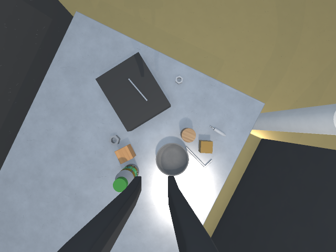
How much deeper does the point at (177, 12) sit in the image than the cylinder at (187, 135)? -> 25.4 inches
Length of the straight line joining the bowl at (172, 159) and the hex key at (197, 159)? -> 2.8 inches
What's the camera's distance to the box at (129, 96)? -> 16.2 inches
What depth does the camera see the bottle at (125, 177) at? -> 14.5 inches
